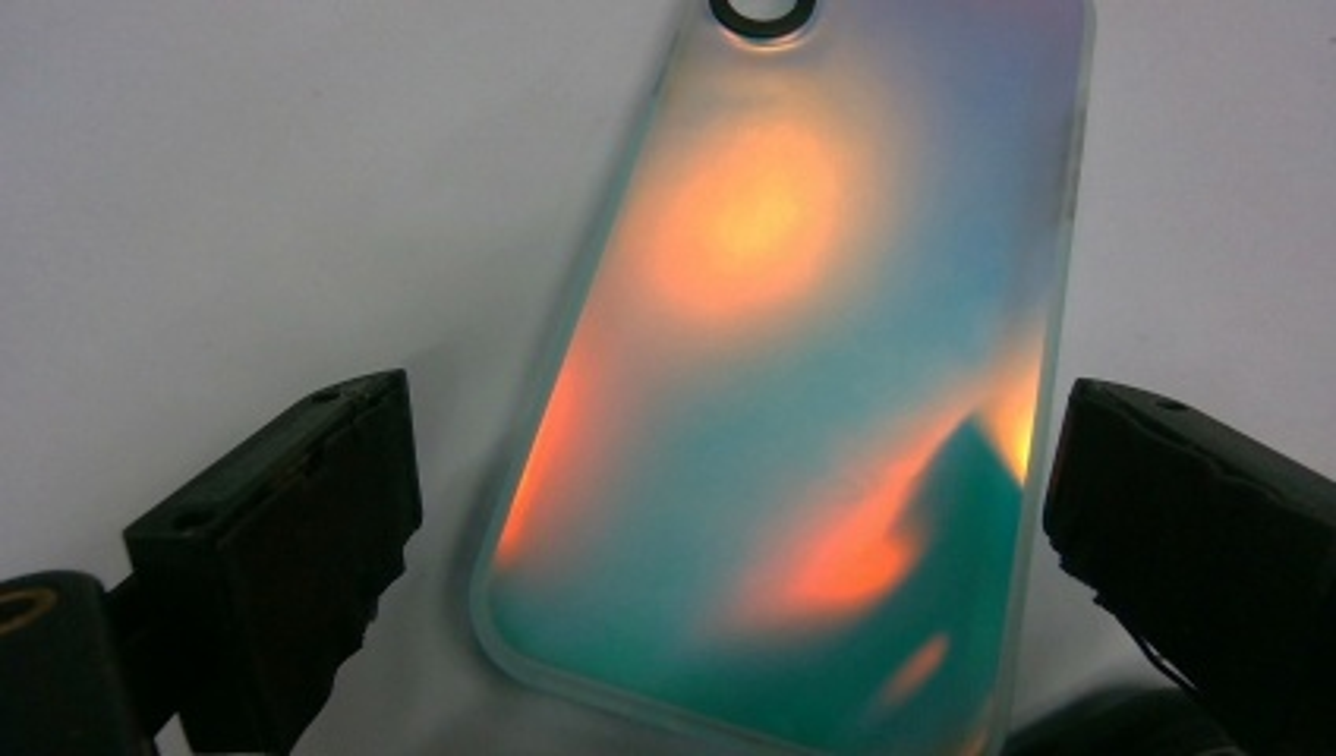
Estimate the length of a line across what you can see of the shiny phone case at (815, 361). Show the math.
Actual size: about 8.3 cm
Edges: (551, 322), (1046, 396)
Apparent size = sqrt((1046 - 551)^2 + (396 - 322)^2) = 501 px
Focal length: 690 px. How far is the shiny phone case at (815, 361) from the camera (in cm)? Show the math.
Depth = focal length * actual size / apparent size = 690 * 8.3 / 501 = 11.4 cm
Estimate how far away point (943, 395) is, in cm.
11.2
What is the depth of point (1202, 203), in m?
0.125
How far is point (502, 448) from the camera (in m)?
0.108
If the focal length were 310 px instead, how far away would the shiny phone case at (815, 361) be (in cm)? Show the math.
Depth = focal length * actual size / apparent size = 310 * 8.3 / 501 = 5.1 cm
